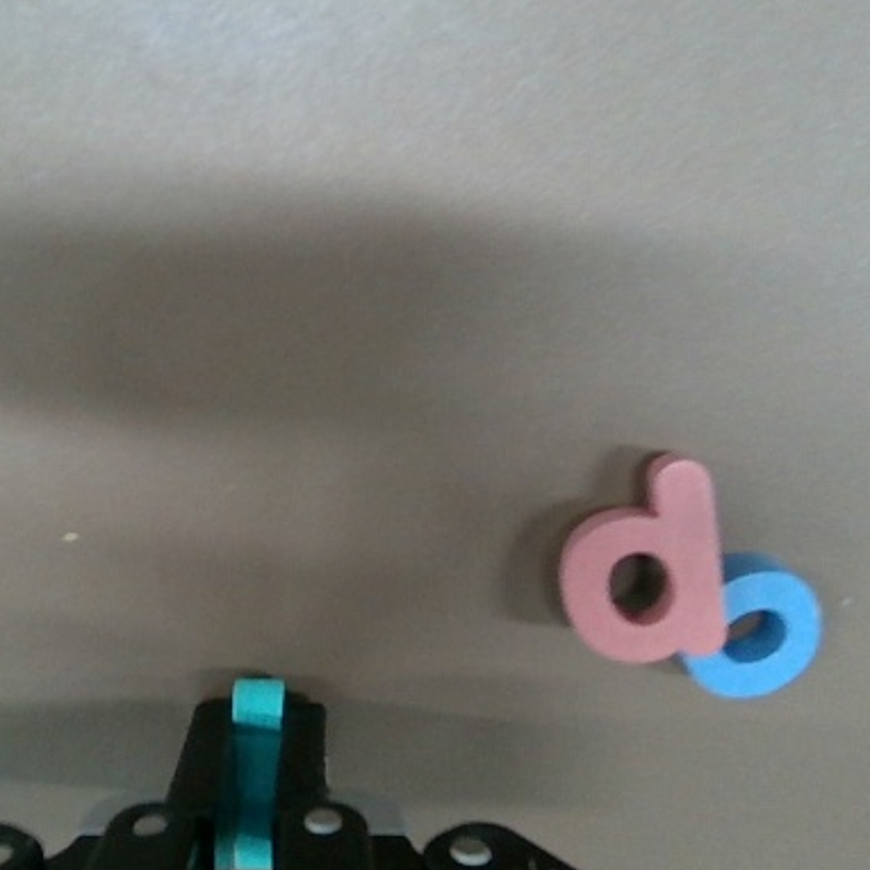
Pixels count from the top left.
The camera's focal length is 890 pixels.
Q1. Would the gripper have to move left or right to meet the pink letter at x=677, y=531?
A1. right

